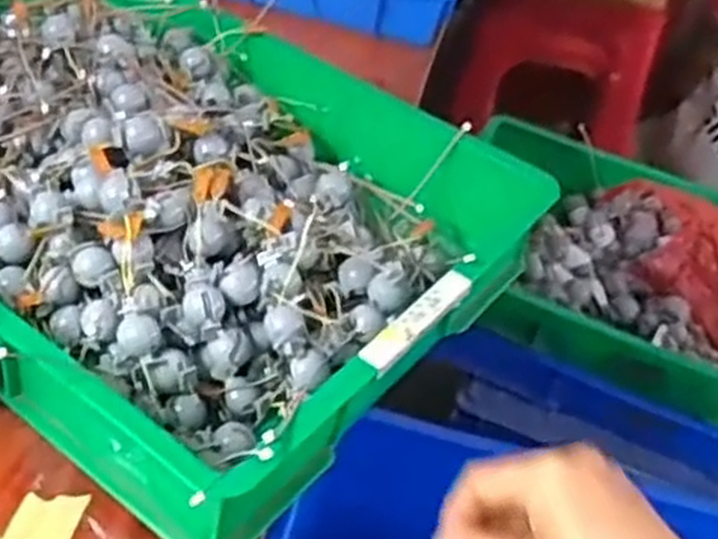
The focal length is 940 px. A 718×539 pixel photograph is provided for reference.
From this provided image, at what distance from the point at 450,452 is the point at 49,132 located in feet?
2.369

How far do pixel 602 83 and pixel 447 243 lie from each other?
127.6 cm

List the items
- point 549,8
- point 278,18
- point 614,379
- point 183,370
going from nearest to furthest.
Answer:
point 183,370 → point 278,18 → point 614,379 → point 549,8

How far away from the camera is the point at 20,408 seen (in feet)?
1.794

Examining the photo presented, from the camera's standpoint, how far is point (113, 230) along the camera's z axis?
1.817 feet

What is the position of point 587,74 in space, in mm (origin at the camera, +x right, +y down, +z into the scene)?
(444, -383, 1894)

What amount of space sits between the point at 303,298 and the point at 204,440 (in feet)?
0.353

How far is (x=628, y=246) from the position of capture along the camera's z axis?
1.307 meters

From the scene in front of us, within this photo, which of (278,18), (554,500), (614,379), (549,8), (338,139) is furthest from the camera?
(549,8)

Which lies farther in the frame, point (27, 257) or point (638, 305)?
point (638, 305)

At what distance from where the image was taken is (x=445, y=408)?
1.222 m

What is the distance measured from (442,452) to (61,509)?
0.747m

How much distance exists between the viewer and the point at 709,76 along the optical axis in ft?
7.845

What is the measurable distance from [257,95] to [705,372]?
2.133 feet

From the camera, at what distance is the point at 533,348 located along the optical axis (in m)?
1.171

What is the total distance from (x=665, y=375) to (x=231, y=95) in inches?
25.63

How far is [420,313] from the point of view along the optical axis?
0.563 meters

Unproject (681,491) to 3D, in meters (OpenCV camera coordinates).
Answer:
(0.386, 0.268, 1.205)

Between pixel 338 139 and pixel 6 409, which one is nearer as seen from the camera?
pixel 6 409

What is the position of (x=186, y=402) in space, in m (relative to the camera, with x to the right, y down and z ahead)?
(-0.102, 0.078, 0.550)

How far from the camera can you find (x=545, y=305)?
1140 millimetres

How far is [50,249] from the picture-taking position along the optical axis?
22.48 inches
